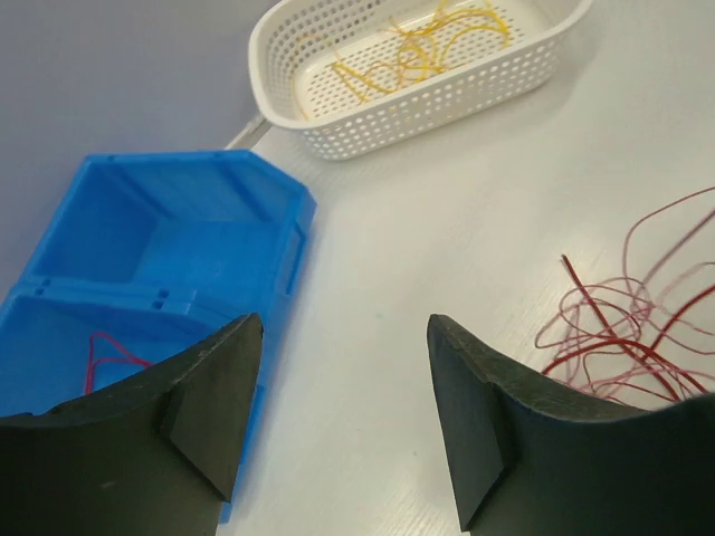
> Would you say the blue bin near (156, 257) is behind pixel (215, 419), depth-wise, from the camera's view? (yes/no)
Yes
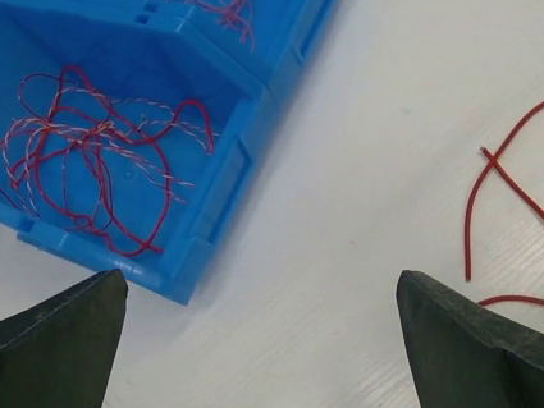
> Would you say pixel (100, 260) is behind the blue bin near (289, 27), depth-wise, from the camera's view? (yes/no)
No
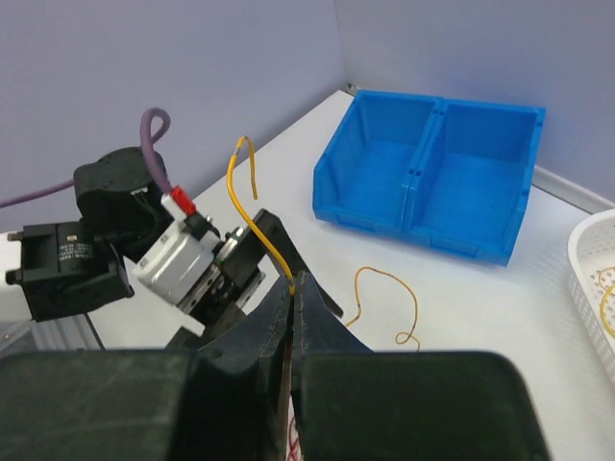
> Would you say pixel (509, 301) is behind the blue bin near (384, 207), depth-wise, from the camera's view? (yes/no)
No
